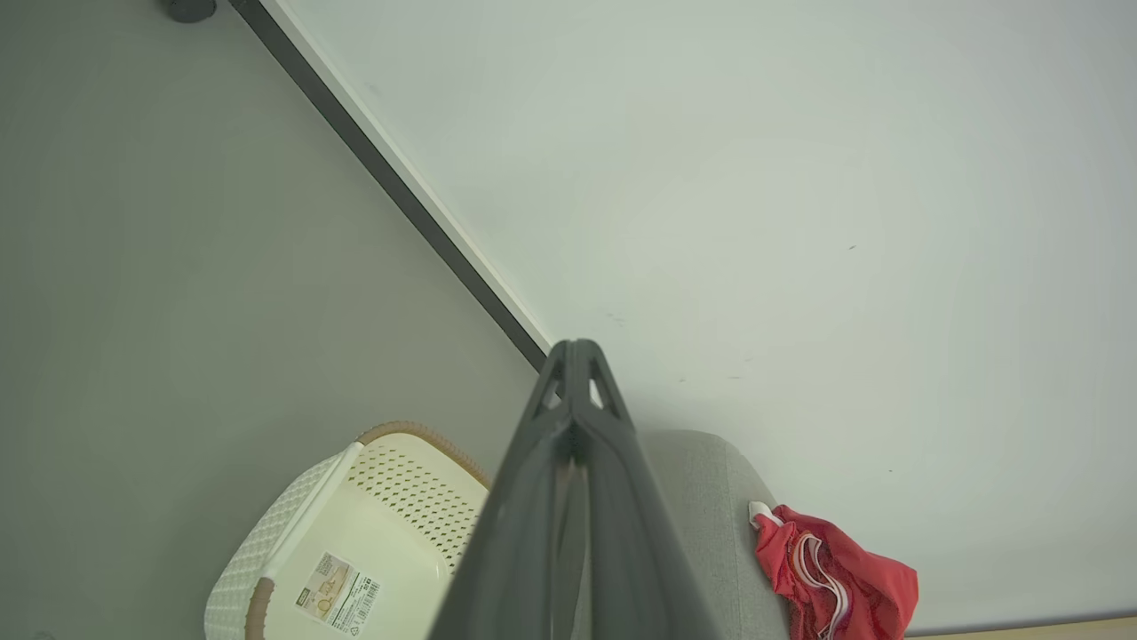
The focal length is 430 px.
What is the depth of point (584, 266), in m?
0.716
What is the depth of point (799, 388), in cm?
80.0
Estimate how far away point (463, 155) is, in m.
0.632
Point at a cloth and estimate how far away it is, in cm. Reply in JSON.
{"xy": [850, 589], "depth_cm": 53.9}
